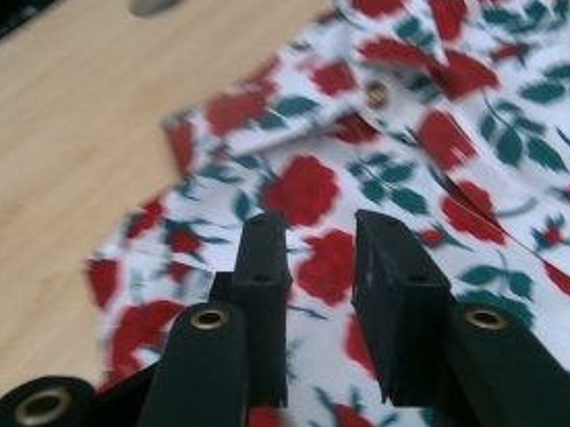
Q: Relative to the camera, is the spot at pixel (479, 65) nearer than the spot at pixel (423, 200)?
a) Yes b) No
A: b) No
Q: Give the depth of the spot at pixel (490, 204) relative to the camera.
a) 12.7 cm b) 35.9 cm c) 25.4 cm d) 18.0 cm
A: d) 18.0 cm
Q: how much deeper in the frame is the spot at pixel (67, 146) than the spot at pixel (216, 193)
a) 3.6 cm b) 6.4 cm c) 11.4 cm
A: b) 6.4 cm
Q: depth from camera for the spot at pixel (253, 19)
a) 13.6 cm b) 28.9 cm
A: b) 28.9 cm
